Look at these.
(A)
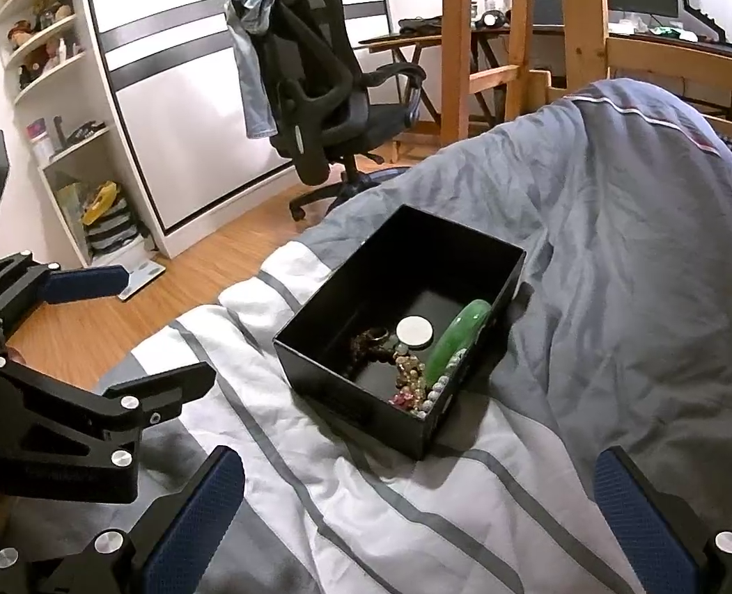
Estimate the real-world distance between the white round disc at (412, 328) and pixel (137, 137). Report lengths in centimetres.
Roughly 189.8 cm
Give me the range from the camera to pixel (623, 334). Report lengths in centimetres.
Roughly 29.5 cm
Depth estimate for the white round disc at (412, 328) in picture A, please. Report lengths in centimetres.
Roughly 35.8 cm
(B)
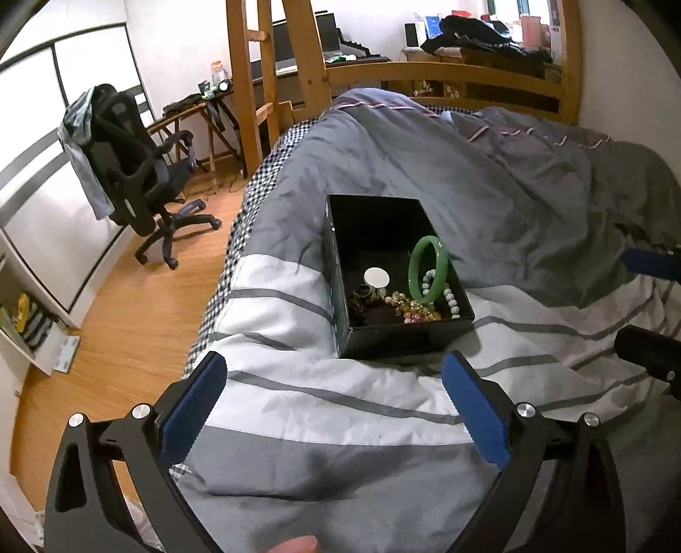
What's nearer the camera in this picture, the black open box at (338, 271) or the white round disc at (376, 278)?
The black open box
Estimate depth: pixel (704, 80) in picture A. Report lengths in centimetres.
Roughly 59.0 cm
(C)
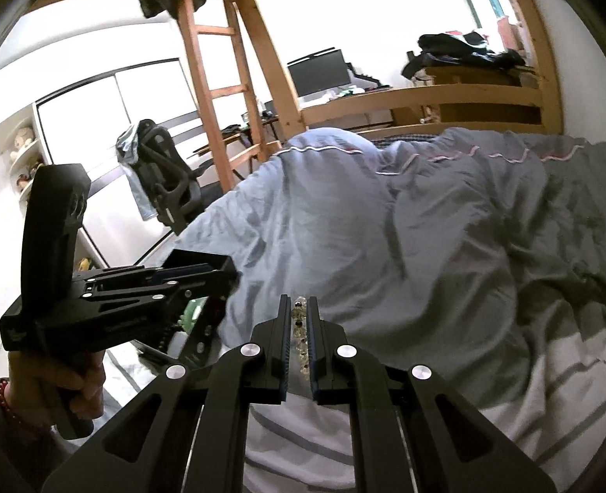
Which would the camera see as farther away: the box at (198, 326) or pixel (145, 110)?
Pixel (145, 110)
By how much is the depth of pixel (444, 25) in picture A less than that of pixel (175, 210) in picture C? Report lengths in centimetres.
74.2 cm
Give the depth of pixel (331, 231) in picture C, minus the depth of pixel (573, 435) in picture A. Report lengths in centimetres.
11.4 cm
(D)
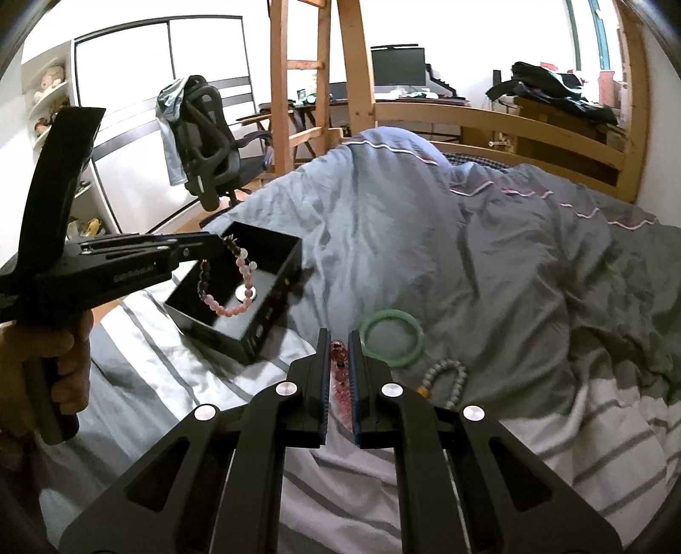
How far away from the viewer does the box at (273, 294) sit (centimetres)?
Roughly 30.7 cm
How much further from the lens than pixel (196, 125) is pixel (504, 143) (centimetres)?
Roughly 19.7 cm
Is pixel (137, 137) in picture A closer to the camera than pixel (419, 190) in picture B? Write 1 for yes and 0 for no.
0
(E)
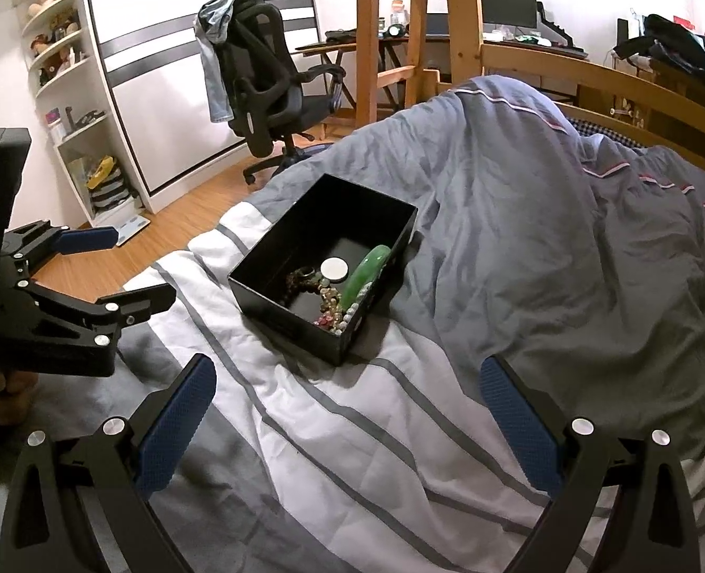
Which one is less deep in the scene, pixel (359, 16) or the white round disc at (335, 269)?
The white round disc at (335, 269)
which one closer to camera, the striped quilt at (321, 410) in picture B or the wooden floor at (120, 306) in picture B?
The striped quilt
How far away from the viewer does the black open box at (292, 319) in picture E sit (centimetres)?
Roughly 26.6 cm
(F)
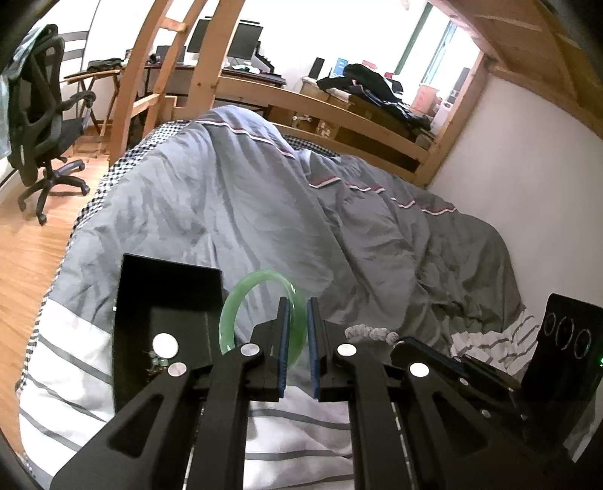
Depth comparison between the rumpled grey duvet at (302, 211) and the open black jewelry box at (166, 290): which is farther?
The rumpled grey duvet
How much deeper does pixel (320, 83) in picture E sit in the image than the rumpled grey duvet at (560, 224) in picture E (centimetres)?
Roughly 209.4 cm
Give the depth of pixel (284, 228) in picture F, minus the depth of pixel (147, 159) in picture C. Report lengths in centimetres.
-81.0 cm
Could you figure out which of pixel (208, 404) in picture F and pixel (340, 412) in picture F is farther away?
Pixel (340, 412) in picture F
